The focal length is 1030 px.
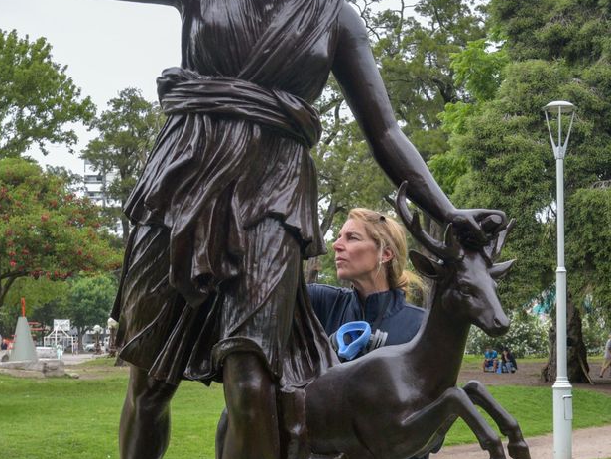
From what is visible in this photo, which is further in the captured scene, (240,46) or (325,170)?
(325,170)

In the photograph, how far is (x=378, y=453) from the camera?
287cm

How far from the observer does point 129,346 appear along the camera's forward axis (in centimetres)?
303

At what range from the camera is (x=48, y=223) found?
2277cm

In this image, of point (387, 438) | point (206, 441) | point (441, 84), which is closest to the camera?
point (387, 438)

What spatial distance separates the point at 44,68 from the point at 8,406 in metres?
15.4

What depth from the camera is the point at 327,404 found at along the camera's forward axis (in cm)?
290

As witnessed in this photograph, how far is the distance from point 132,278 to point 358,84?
0.92 meters

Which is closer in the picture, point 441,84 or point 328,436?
point 328,436

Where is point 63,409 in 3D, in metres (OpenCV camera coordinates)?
(-4.37, 3.25, 18.38)

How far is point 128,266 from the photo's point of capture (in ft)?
10.2

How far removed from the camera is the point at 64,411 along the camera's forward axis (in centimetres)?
1799

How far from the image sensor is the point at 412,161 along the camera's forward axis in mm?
3114

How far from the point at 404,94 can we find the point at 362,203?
386 centimetres

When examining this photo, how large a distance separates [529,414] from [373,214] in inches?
595

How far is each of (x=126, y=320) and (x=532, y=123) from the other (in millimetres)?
19910

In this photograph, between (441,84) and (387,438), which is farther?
(441,84)

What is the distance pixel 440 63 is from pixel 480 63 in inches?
194

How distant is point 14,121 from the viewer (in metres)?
32.1

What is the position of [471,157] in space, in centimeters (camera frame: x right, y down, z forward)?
(351, -152, 2210)

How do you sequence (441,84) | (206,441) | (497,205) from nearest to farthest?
1. (206,441)
2. (497,205)
3. (441,84)

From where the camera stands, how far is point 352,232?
4150 millimetres

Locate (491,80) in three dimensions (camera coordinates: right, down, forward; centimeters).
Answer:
(476, -380, 2684)
